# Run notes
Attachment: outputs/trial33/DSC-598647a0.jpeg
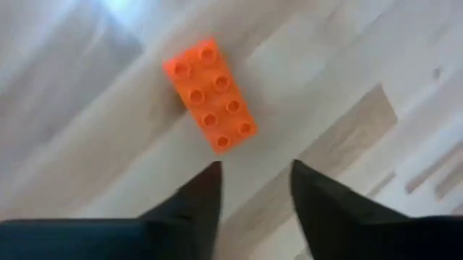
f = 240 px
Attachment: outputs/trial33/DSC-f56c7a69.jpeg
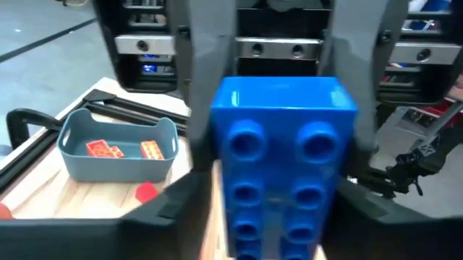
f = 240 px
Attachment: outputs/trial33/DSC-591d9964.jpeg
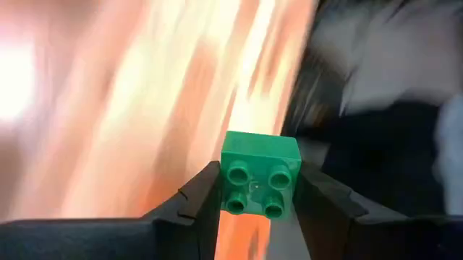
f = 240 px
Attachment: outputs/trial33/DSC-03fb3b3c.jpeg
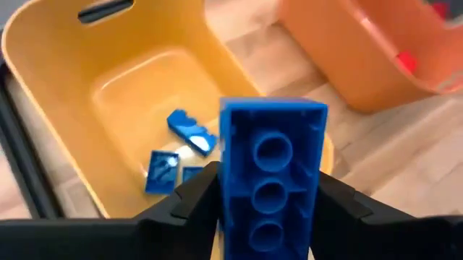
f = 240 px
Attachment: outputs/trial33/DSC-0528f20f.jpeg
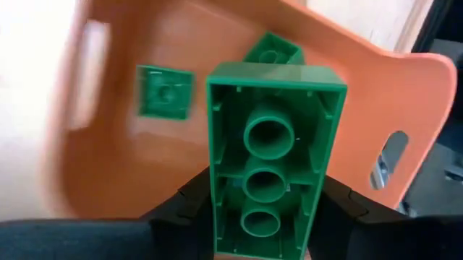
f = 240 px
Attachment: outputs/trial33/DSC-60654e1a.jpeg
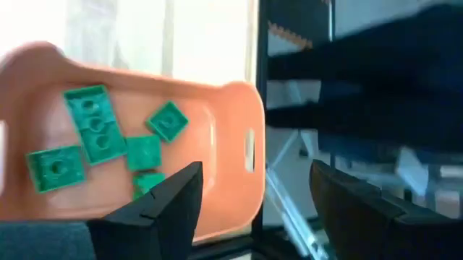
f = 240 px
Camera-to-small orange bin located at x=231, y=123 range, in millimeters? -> 271
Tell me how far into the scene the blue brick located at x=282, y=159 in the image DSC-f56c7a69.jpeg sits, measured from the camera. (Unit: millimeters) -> 57
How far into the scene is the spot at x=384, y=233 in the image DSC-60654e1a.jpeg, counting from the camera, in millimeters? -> 60
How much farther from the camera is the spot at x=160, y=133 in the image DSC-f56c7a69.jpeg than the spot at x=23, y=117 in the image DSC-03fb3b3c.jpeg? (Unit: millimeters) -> 267
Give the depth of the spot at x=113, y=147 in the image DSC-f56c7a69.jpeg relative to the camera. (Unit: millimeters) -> 488
